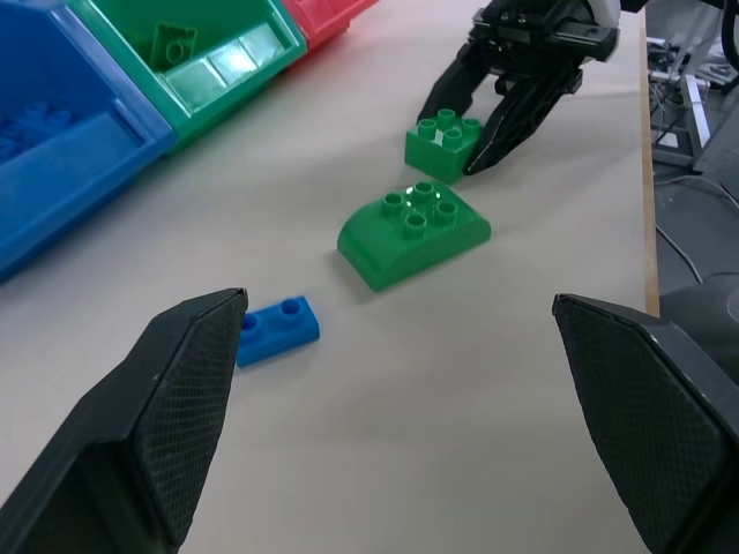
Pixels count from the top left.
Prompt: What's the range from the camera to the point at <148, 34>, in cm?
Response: 30.2 centimeters.

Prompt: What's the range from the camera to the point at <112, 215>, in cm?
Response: 21.5 centimeters.

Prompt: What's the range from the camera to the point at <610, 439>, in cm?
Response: 8.0 centimeters.

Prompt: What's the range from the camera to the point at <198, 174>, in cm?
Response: 23.7 centimeters.

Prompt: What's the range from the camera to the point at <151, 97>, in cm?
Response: 20.9 centimeters.

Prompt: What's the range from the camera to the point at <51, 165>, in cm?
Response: 17.6 centimeters.

